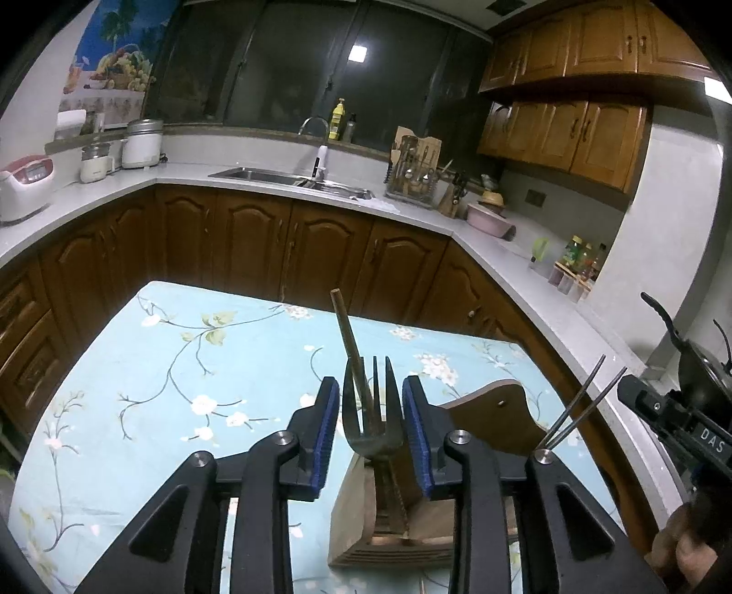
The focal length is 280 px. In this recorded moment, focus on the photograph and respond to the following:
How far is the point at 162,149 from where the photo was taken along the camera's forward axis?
1234mm

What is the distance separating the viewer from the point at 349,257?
4.104 feet

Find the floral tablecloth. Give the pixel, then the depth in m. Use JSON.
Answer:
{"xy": [206, 365], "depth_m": 0.302}

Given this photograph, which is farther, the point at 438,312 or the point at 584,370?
the point at 438,312

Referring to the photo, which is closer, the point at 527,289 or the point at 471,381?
the point at 471,381

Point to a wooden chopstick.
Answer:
(349, 341)

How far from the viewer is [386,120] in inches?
58.26

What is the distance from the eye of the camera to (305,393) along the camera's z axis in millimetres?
320

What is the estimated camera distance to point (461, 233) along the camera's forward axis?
122.3cm

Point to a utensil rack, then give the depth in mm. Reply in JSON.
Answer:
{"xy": [411, 168], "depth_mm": 1389}

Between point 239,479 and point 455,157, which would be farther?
point 455,157

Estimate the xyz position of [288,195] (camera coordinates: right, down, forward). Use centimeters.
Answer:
(-33.4, -48.6, 105.6)

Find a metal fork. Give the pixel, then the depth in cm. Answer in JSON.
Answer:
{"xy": [373, 444], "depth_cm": 11.2}

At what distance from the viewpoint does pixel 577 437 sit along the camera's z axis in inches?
13.93

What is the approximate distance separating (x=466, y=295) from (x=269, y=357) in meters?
0.869

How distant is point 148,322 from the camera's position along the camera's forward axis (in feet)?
1.044

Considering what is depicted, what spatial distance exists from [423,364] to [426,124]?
5.629 ft

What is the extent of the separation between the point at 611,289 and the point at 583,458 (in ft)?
2.163

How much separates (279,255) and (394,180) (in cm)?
73.6

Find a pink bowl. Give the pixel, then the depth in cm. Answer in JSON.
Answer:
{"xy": [489, 219], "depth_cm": 146.9}

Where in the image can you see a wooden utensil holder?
(407, 500)

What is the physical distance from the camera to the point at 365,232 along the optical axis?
3.919 feet

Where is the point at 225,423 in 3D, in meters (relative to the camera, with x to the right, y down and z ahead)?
(-0.151, 0.114, 0.251)
